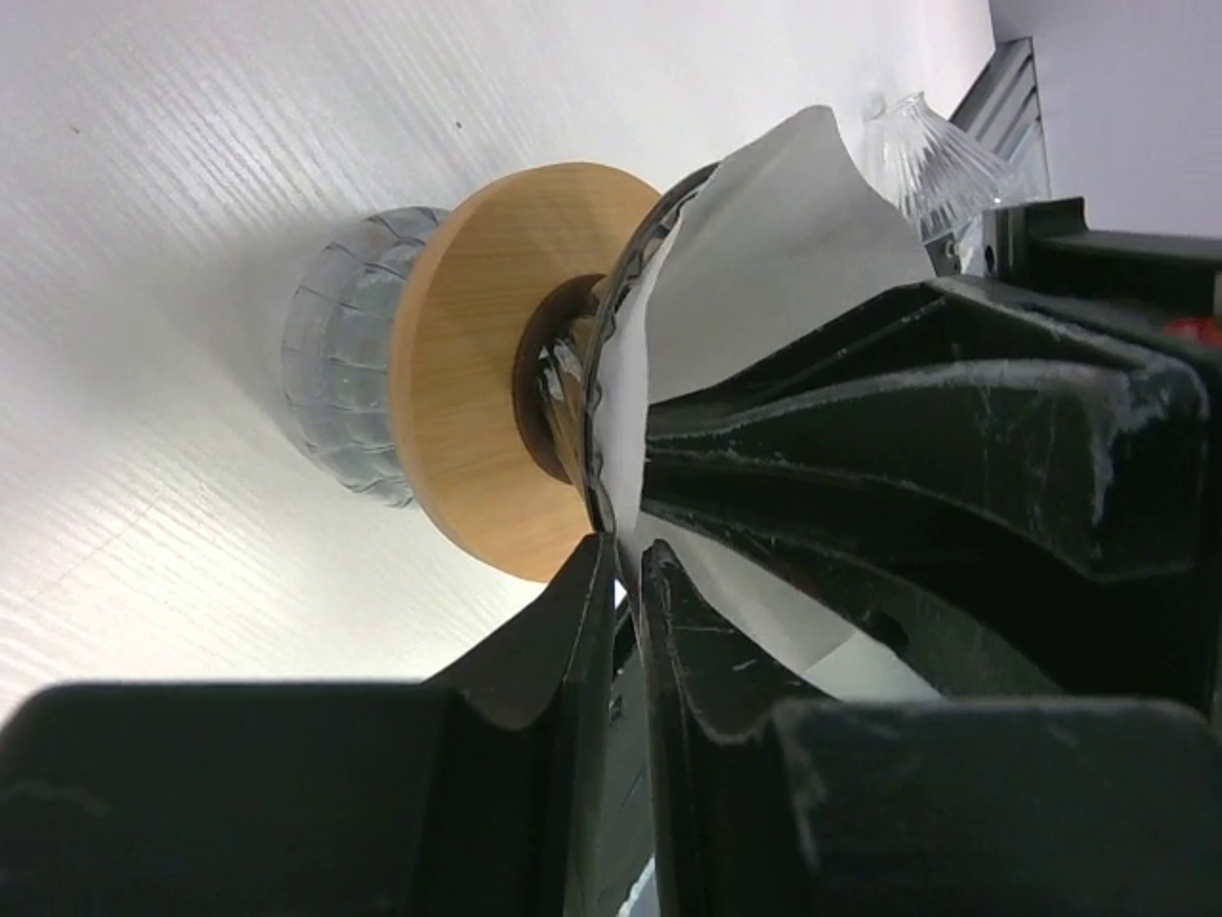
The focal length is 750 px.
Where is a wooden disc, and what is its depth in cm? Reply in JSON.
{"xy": [554, 224], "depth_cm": 19.4}
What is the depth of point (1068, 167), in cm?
71.3
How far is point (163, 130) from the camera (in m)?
0.219
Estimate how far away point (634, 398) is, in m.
0.141
